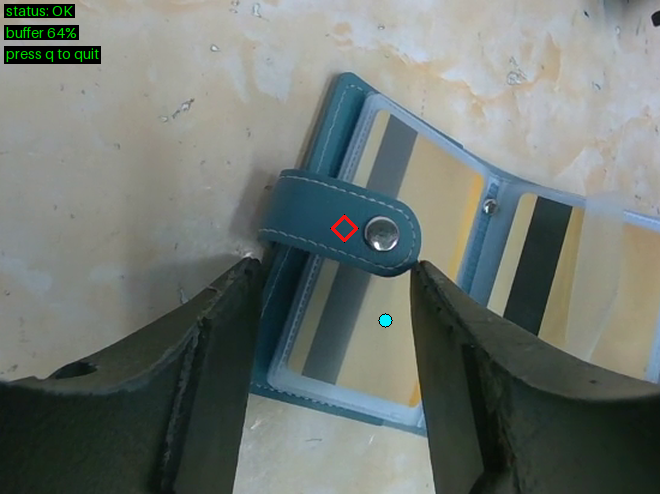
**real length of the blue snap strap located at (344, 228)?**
1.7 in end to end.

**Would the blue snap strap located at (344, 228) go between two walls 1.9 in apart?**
yes

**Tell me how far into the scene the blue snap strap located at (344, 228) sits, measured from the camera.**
It's roughly 5.5 in from the lens.

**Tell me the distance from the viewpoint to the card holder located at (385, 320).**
It's about 6.4 in away.

